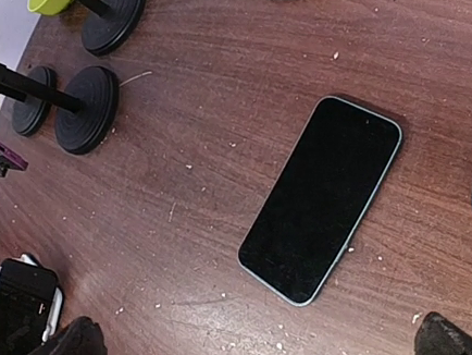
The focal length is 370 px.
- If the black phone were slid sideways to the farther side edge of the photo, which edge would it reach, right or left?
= left
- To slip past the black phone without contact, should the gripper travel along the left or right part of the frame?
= left
